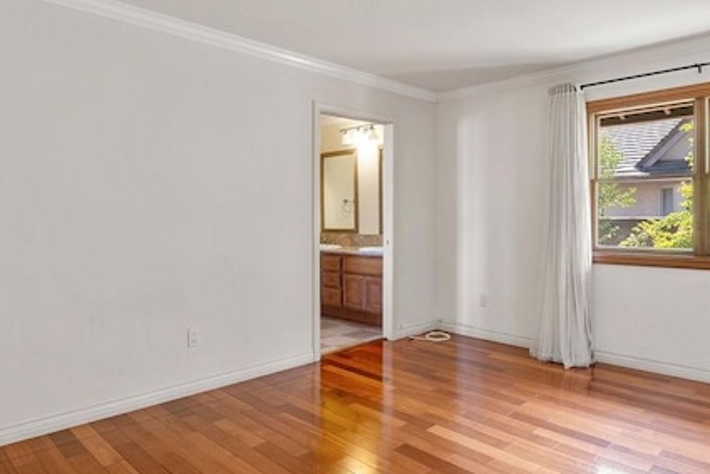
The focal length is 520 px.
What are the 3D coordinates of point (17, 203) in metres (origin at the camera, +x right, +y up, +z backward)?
(-1.79, 0.19, -3.07)

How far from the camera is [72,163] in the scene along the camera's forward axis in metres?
3.23

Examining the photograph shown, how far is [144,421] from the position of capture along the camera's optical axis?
3.35 m

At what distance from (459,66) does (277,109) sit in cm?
156

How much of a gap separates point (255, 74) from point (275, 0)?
36.4 inches

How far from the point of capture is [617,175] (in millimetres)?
4044

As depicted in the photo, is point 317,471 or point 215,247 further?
point 215,247

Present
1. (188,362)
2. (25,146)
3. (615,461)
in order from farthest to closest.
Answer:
(188,362) > (25,146) > (615,461)

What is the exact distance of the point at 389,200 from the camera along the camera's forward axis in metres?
4.97

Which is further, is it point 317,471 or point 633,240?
point 633,240

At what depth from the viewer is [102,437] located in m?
3.12

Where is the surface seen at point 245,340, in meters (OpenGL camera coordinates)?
(-0.78, -0.76, -4.04)

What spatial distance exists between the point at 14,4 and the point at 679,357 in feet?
15.8

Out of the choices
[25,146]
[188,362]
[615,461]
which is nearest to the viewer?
[615,461]

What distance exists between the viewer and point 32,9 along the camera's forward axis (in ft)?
10.1

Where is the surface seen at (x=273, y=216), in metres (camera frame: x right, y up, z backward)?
(-0.60, 0.16, -4.14)

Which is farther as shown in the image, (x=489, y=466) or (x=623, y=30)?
(x=623, y=30)

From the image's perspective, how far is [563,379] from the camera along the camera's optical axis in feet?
12.4

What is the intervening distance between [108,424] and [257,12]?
2.62 m

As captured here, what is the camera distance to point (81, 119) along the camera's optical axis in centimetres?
325

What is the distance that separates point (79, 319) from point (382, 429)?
6.12 feet

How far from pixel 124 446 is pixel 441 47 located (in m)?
3.24

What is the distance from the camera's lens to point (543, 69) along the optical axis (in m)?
4.31
